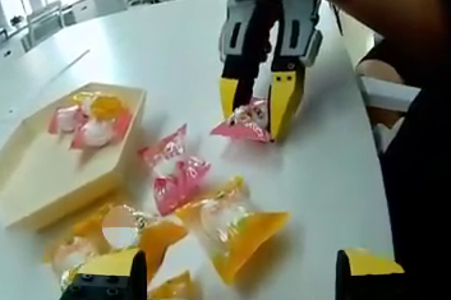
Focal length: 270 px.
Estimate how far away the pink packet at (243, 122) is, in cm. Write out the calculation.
Physical size ≈ 4.0 cm
Endpoints: (218, 125), (267, 120)
Size in pixels = √((267 − 218)² + (125 − 120)²) = 49 px
Depth = focal length × physical size / size in pixels = 270 × 4.0 / 49 = 22.0 cm
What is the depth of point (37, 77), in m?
0.520
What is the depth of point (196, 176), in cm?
18.8
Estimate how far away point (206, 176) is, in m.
0.204
